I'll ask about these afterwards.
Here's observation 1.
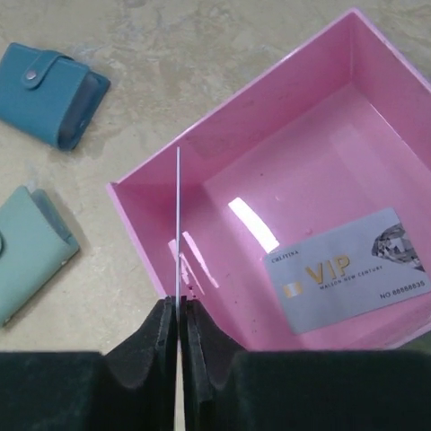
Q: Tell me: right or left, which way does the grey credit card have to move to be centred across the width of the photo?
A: left
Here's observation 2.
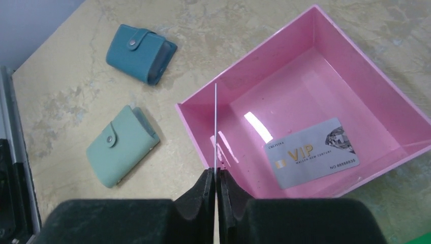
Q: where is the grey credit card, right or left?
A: right
